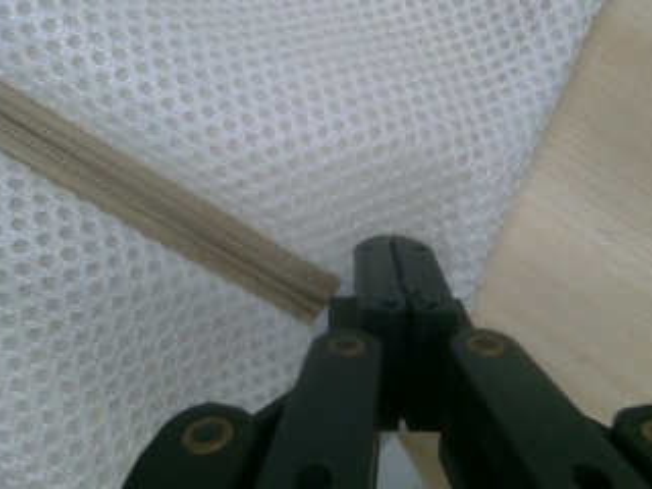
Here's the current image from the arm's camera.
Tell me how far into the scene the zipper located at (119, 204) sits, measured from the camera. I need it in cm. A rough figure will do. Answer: roughly 10 centimeters
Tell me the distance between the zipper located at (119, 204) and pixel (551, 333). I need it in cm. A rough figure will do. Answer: roughly 13 centimeters
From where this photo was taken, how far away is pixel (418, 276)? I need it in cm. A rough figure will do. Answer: roughly 8 centimeters
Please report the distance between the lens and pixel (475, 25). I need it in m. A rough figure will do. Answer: roughly 0.11 meters
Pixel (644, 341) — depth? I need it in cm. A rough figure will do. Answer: roughly 13 centimeters
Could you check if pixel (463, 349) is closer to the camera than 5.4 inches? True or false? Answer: true
